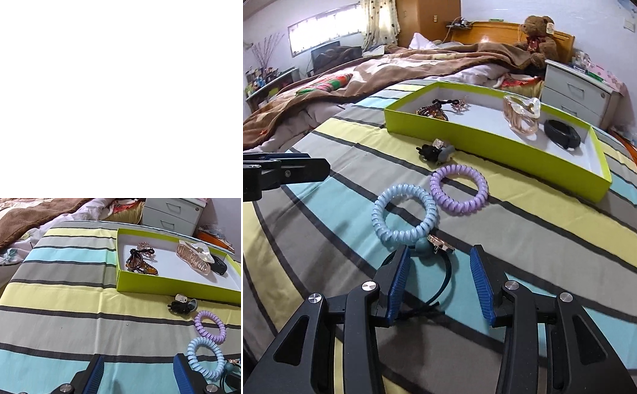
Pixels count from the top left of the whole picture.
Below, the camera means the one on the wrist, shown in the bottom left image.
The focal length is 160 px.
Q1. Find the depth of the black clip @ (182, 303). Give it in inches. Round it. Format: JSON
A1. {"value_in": 8}

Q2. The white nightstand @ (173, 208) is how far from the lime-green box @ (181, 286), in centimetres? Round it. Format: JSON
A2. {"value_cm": 94}

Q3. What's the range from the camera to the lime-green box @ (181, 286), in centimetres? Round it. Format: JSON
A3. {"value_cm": 21}

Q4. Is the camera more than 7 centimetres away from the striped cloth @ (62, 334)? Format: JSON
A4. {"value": true}

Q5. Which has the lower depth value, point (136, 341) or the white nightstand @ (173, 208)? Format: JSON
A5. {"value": "point (136, 341)"}

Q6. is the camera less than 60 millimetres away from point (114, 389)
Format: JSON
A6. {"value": false}

